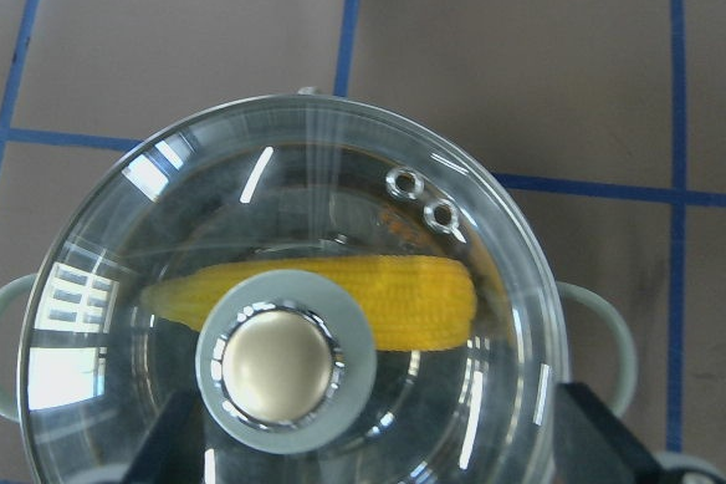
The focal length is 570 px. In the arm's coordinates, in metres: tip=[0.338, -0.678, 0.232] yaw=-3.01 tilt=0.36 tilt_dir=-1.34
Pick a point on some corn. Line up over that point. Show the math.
Corn: at (418, 300)
Where the gripper would land: (370, 381)
Error right in the image ≈ 0.027 m
Error up in the image ≈ 0.034 m
Image right, in the arm's axes = (cos(yaw), sin(yaw)) = (cos(-3.01), sin(-3.01)) = (-0.991, -0.131)
Image up, in the arm's axes = (-sin(yaw), cos(yaw)) = (0.131, -0.991)
Move = error right * image right + error up * image up = 0.027 * (-0.991, -0.131) + 0.034 * (0.131, -0.991) = (-0.022, -0.037) m
New position = tip + move = (0.338, -0.678) + (-0.022, -0.037) = (0.316, -0.715) m
Length of the move = sqrt((-0.022)^2 + (-0.037)^2) = 0.043 m
Lined up to begin with (within 0.02 m)? 0.043 >= 0.02, so no
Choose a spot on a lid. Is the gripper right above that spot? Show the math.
Lid: at (296, 291)
Where the gripper would land: (370, 381)
Error right in the image ≈ -0.027 m
Error up in the image ≈ 0.033 m
Image right, in the arm's axes = (cos(yaw), sin(yaw)) = (cos(-3.01), sin(-3.01)) = (-0.991, -0.131)
Image up, in the arm's axes = (-sin(yaw), cos(yaw)) = (0.131, -0.991)
Move = error right * image right + error up * image up = -0.027 * (-0.991, -0.131) + 0.033 * (0.131, -0.991) = (0.031, -0.029) m
New position = tip + move = (0.338, -0.678) + (0.031, -0.029) = (0.369, -0.707) m
Length of the move = sqrt(0.031^2 + (-0.029)^2) = 0.042 m
Lined up (within 0.02 m)? 0.042 >= 0.02, so no
